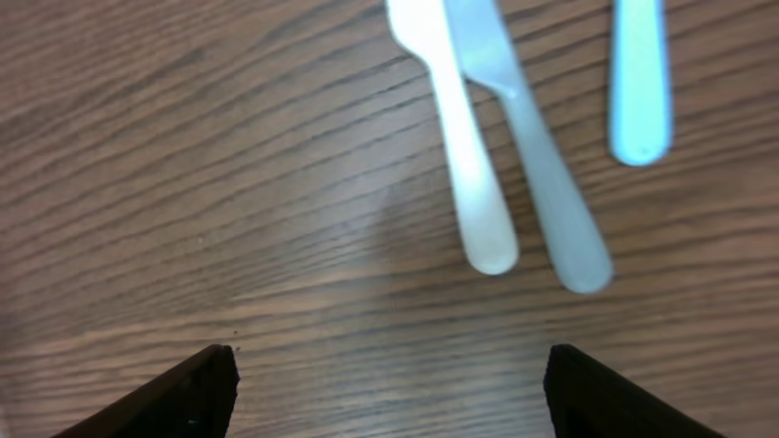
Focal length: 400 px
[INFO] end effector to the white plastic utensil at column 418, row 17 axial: 4 inches
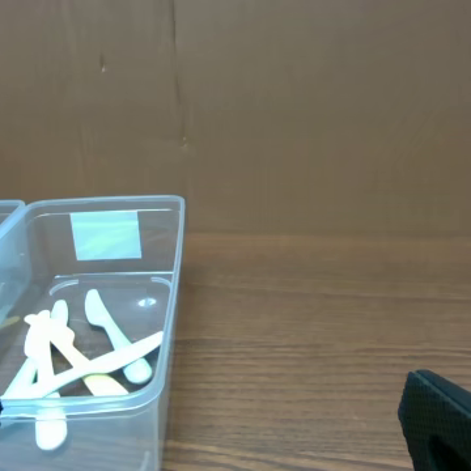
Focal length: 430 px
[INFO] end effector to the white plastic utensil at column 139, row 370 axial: 8 inches
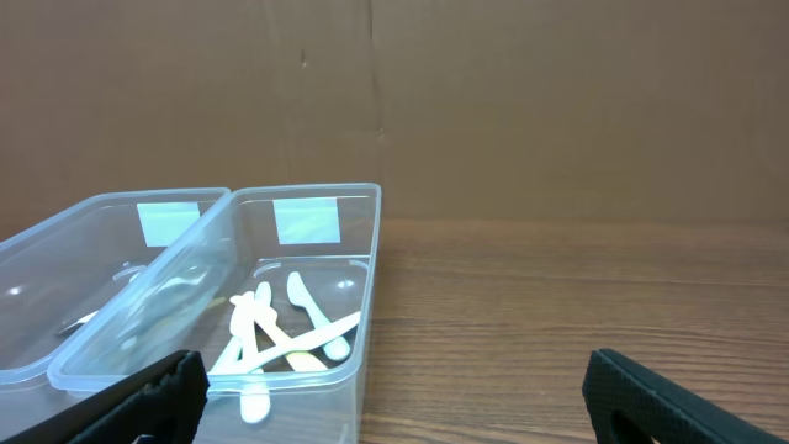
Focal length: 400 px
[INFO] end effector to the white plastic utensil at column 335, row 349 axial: 8 inches
